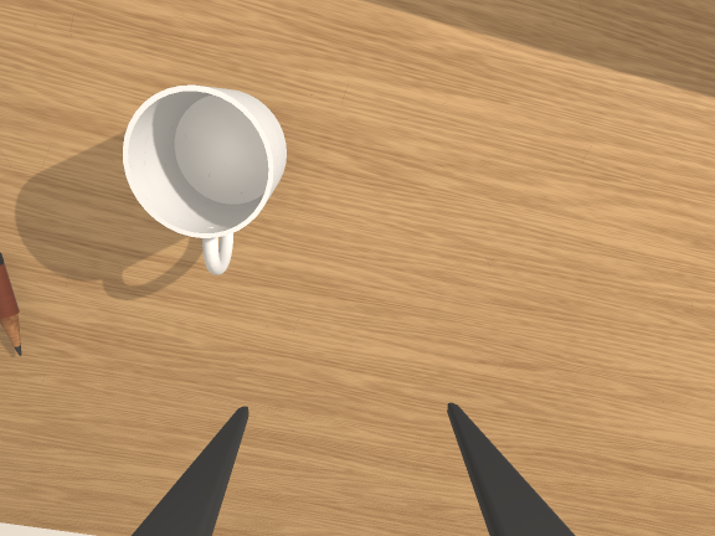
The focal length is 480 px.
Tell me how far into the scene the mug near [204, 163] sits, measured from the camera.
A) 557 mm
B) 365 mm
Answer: B)
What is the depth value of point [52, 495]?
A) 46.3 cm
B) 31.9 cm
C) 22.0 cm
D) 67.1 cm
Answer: A)
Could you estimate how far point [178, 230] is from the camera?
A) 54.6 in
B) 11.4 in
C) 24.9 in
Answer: B)
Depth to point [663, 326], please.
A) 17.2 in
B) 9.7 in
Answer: A)
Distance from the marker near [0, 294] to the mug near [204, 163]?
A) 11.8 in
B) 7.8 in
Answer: B)
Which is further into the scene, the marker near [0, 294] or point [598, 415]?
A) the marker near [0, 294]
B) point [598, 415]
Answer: B)
